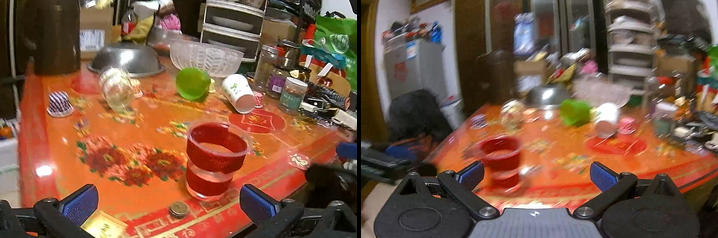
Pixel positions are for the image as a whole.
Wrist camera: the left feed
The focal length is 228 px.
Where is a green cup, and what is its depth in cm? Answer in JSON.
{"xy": [193, 84], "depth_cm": 50.0}
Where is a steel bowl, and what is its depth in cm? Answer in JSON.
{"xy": [127, 61], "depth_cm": 62.2}
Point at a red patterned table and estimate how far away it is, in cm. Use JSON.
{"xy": [114, 150], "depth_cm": 32.1}
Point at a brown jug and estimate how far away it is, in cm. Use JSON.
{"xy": [52, 31], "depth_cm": 52.2}
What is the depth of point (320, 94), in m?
0.59
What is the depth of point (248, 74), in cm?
76.9
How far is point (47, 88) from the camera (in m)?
0.49
